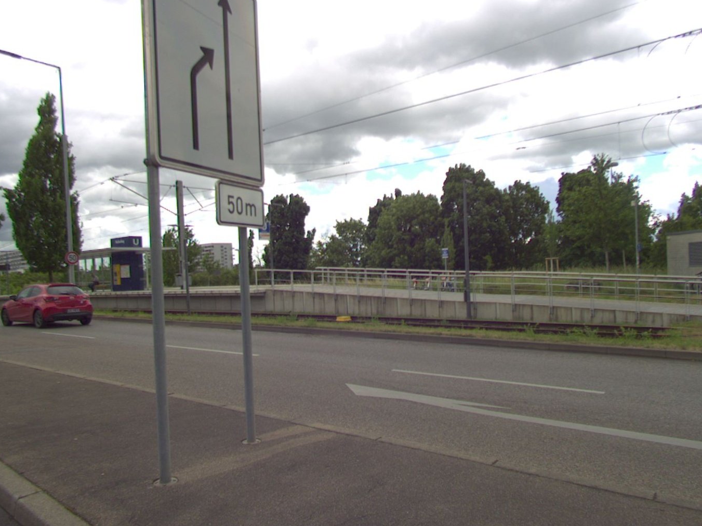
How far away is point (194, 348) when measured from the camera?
448 inches

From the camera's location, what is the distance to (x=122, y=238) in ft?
112

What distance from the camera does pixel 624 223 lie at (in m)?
31.3

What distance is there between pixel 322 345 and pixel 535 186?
1627 inches

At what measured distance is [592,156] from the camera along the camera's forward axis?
31.1m

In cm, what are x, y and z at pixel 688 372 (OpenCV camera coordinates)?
(486, 153, 758)

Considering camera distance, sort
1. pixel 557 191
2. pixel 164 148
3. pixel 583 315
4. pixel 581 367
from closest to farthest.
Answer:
pixel 164 148 < pixel 581 367 < pixel 583 315 < pixel 557 191

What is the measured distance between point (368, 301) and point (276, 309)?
5.11m

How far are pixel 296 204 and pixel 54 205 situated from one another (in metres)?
33.9

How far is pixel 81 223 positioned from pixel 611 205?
2876 centimetres

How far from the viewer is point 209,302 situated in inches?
1041

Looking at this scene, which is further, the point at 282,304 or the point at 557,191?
the point at 557,191

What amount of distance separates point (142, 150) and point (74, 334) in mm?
13681

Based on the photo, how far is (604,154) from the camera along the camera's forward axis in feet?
101

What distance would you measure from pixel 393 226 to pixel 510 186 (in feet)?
37.4

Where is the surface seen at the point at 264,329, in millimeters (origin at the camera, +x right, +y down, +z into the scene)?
(-2436, 1834, 14425)

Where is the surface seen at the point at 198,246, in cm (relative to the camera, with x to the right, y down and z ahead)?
(-1578, -168, 5326)

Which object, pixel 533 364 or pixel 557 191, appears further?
pixel 557 191

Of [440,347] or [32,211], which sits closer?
[440,347]

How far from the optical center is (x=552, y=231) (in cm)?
3570

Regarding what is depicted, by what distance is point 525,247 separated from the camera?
154 ft

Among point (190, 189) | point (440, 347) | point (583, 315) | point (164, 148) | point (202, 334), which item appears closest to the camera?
point (164, 148)

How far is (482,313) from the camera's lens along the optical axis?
1784 cm
